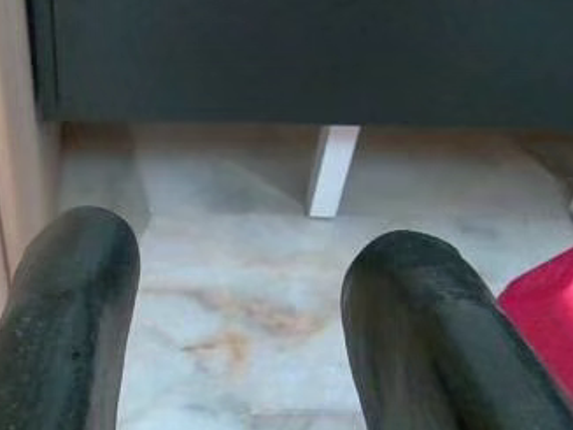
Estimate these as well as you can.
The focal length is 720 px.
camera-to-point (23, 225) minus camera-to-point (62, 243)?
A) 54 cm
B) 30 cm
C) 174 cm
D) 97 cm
A

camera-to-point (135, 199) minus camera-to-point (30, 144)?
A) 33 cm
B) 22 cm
A

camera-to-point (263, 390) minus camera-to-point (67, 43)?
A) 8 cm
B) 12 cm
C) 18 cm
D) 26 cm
B

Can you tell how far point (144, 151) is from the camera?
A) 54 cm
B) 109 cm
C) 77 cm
B

